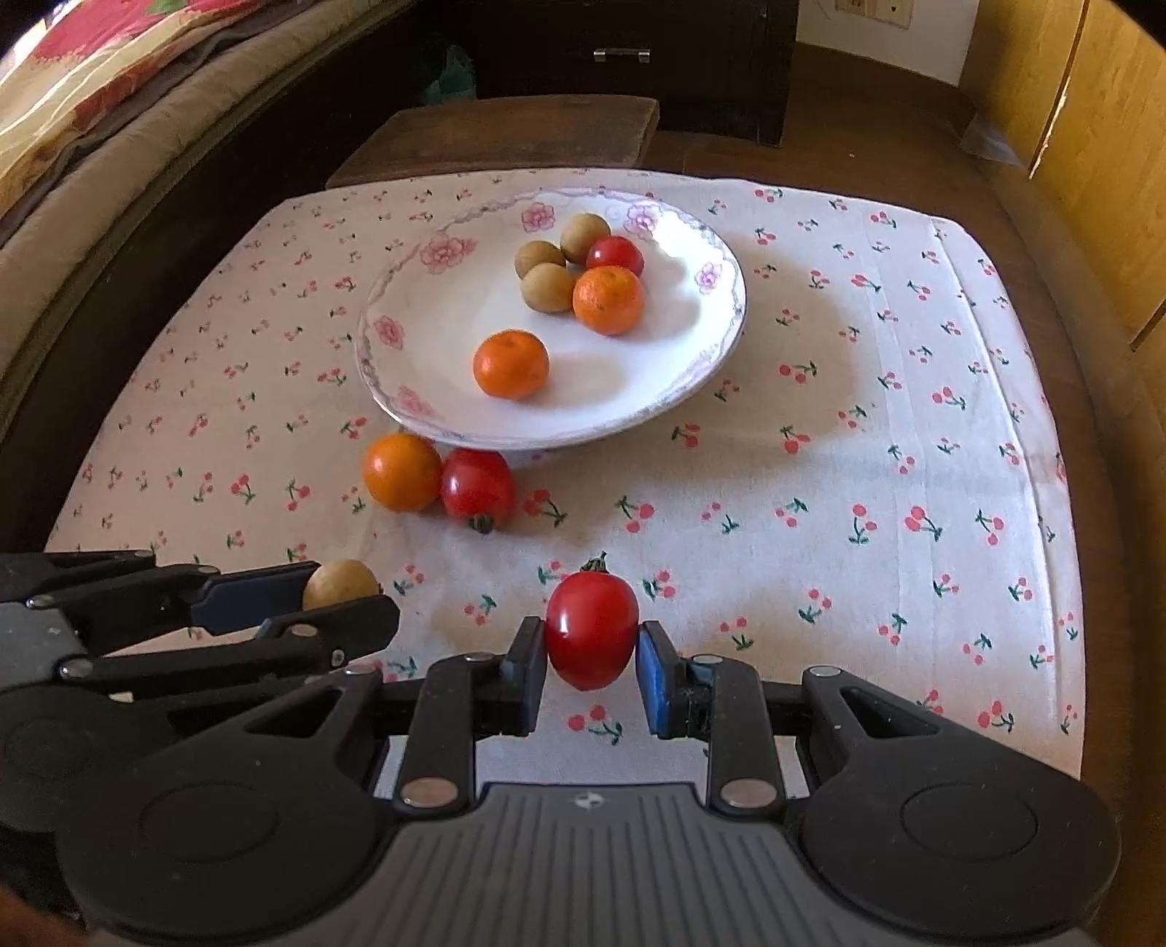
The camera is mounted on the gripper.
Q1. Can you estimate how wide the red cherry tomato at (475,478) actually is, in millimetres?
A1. approx. 29 millimeters

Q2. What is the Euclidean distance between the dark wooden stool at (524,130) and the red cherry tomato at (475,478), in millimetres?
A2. approx. 357 millimeters

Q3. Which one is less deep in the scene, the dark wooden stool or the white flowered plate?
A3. the white flowered plate

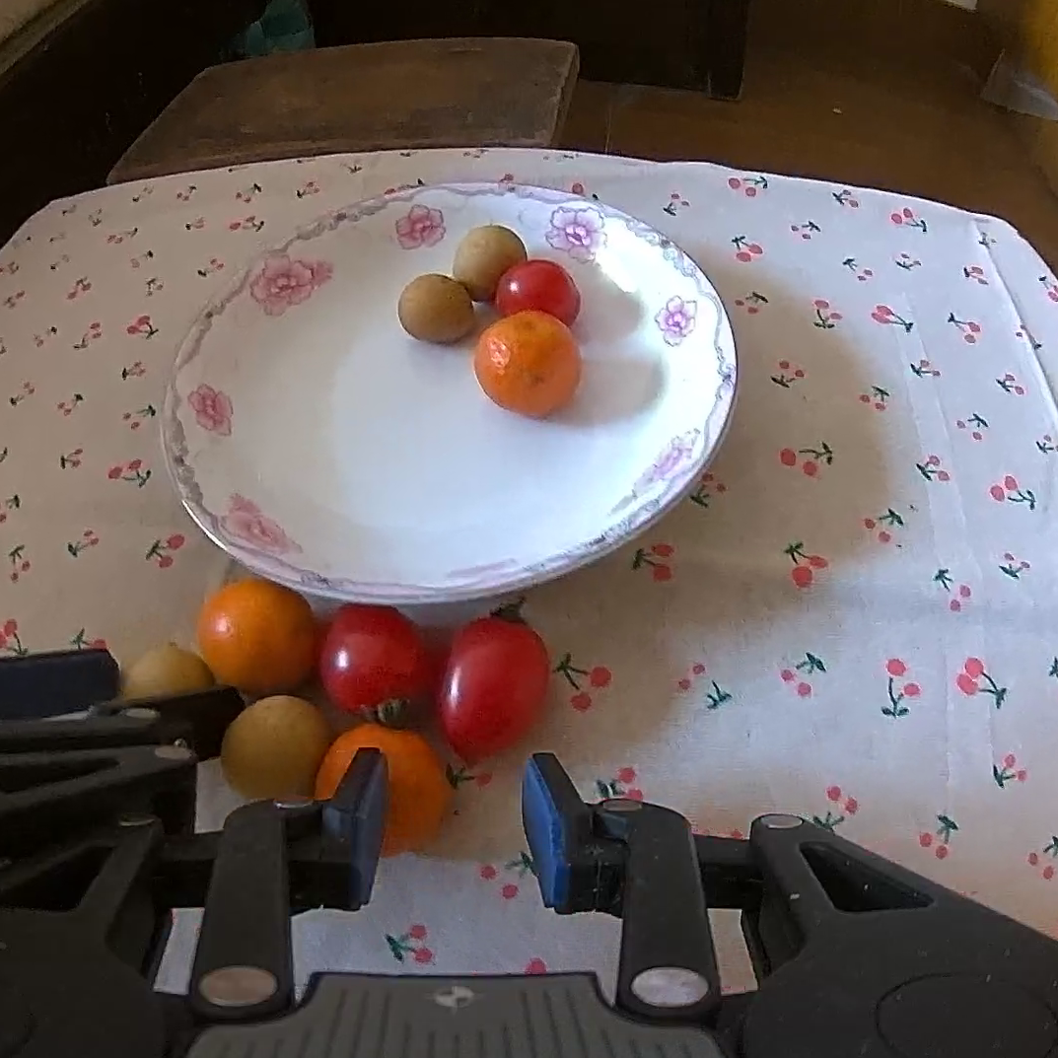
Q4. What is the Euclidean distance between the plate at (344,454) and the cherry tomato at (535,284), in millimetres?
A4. approx. 87 millimeters

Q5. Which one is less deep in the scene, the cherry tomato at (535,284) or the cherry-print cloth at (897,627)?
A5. the cherry-print cloth

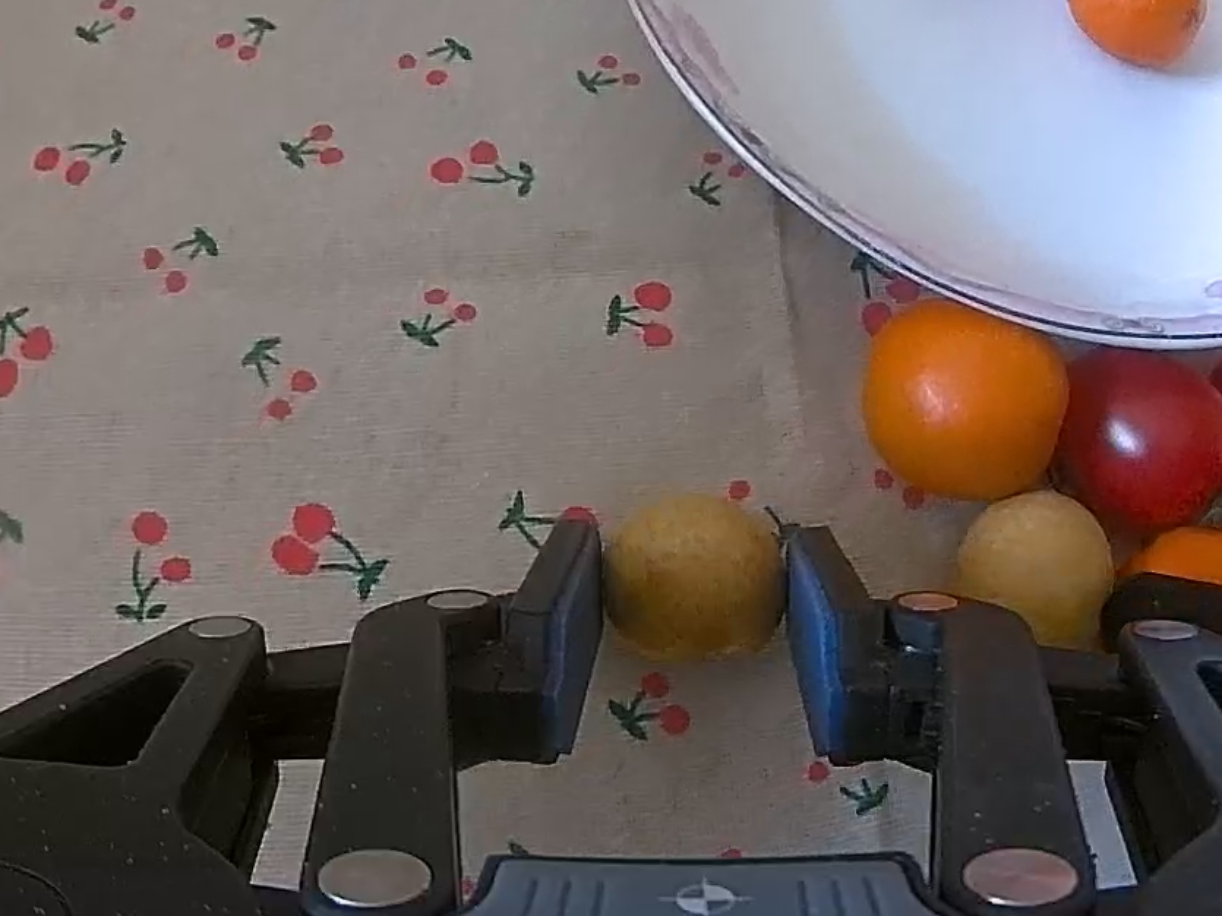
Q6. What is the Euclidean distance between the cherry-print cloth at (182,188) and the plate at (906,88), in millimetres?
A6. approx. 145 millimeters

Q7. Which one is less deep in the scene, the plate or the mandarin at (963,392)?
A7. the mandarin

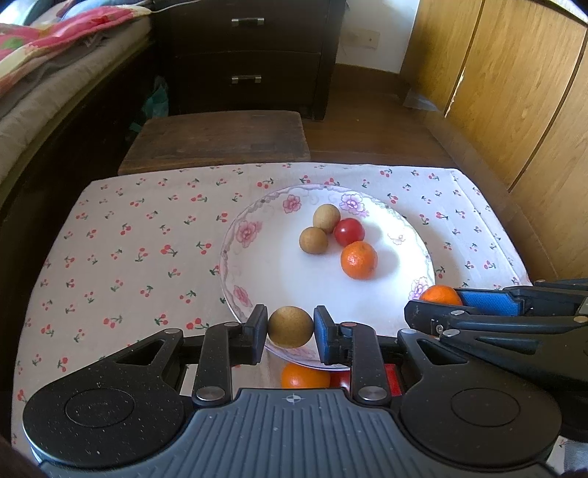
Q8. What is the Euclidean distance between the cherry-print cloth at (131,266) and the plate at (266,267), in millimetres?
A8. approx. 134 millimeters

